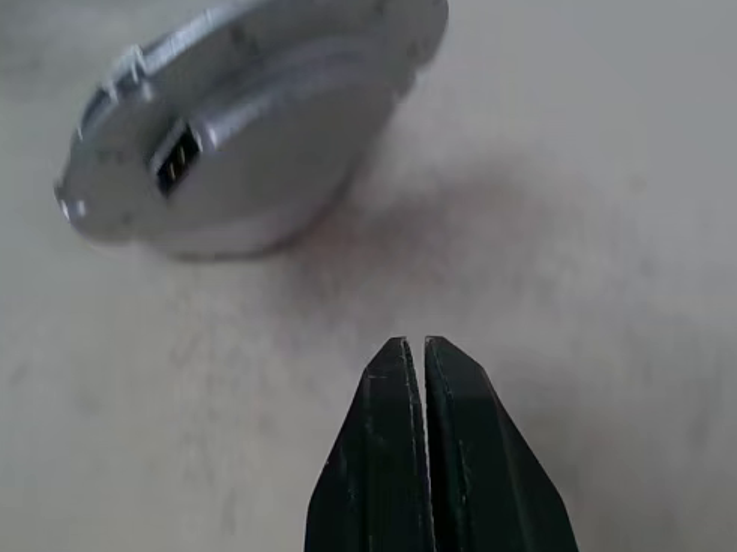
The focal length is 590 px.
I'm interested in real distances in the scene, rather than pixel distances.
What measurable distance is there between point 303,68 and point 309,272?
79 mm

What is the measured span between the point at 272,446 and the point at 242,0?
0.374 feet

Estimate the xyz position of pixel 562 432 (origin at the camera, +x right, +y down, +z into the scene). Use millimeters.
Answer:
(49, 40, 152)

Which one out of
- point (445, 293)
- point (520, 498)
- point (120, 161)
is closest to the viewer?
point (520, 498)

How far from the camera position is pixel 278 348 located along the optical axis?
182mm

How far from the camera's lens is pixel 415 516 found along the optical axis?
0.064 meters

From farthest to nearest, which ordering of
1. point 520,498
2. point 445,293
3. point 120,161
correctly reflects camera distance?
point 445,293
point 120,161
point 520,498

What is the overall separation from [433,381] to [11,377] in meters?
0.159

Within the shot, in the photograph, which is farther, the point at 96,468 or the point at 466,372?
the point at 96,468

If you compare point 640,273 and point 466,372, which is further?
point 640,273

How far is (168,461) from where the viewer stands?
16.6cm

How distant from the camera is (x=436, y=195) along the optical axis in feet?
0.662

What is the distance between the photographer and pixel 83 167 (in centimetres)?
12.8

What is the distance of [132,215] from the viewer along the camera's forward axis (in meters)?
0.147

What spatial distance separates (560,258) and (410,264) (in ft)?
0.149

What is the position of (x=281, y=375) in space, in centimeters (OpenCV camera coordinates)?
(-2.6, 3.0, 17.7)

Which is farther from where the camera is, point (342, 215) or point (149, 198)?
point (342, 215)

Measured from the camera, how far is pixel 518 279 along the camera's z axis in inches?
7.06

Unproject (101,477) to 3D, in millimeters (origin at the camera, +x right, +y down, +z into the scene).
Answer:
(-75, 57, 165)

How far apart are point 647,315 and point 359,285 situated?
0.275 feet

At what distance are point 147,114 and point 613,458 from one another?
0.439 ft

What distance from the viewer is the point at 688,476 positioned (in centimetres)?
14.1

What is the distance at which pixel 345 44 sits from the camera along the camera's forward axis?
0.431ft
